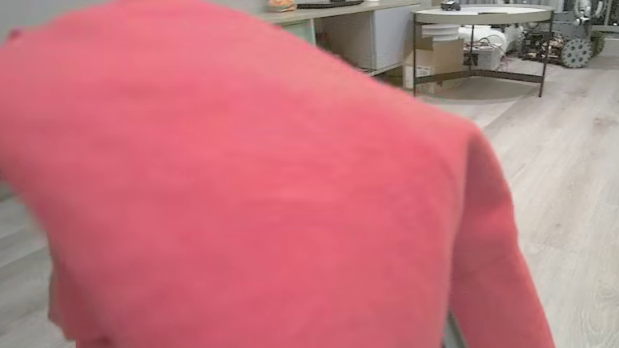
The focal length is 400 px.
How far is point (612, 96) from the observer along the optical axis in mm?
1884

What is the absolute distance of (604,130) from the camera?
4.957 feet

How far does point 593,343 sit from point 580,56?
256.9cm

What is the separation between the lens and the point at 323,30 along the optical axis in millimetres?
2346

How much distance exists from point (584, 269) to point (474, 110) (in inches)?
47.85

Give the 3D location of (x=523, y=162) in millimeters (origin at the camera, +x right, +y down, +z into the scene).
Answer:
(777, -41, 1358)

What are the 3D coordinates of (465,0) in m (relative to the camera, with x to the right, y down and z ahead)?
(1.332, -1.496, 3.228)

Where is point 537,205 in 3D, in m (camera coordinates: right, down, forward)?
(0.677, 0.096, 1.104)

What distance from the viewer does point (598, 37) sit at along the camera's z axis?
2.631 meters

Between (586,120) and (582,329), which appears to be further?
(586,120)

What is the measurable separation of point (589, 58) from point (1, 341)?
3334 millimetres

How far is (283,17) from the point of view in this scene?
1.700 metres

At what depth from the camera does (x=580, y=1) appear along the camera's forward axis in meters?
2.469

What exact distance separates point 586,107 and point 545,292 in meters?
1.442

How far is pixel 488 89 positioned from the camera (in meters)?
2.223

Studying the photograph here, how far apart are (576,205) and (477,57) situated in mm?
1803

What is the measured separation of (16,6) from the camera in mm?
1445

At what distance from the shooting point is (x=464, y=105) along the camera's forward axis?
6.555ft

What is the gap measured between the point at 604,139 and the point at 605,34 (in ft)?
7.040
